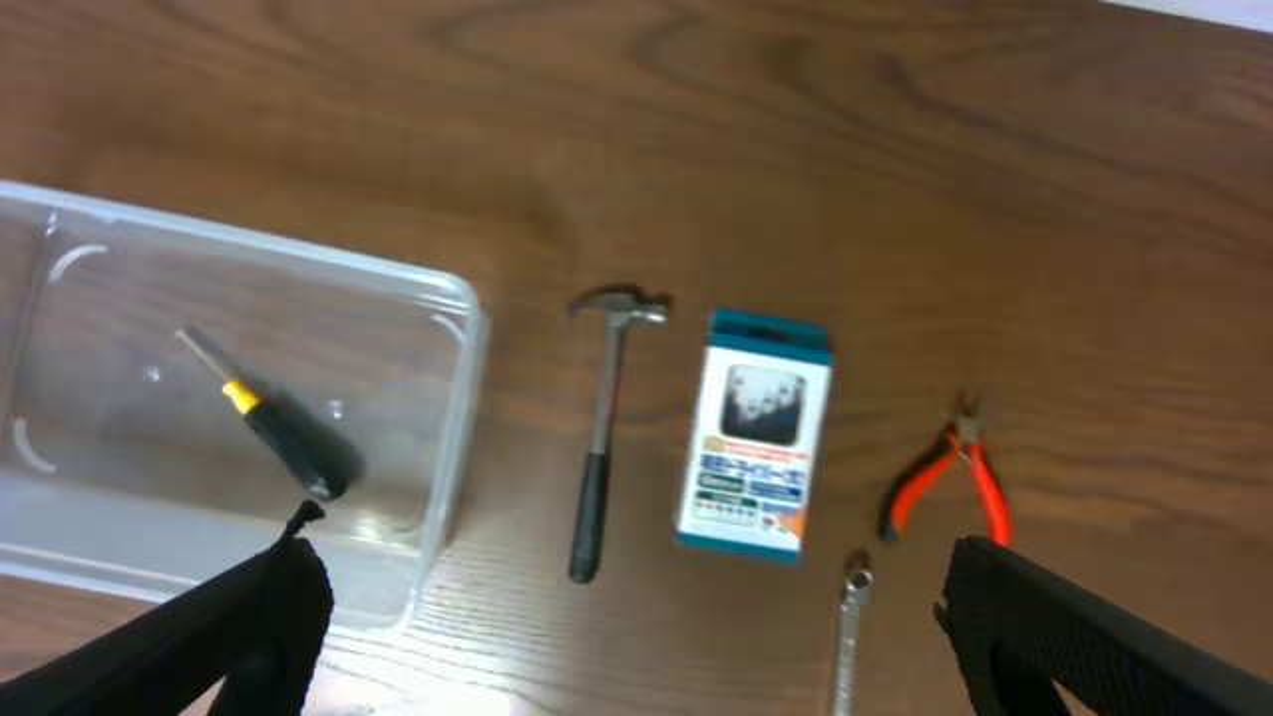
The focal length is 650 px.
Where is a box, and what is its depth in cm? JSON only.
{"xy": [766, 366], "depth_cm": 39.8}
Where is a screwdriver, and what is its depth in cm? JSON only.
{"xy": [303, 440], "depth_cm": 39.8}
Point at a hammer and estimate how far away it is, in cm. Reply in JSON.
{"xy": [629, 307], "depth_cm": 40.4}
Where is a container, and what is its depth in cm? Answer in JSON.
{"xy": [148, 494], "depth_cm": 40.8}
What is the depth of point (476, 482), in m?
0.413
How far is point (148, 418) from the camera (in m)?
0.409
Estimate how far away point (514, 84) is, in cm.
42.0
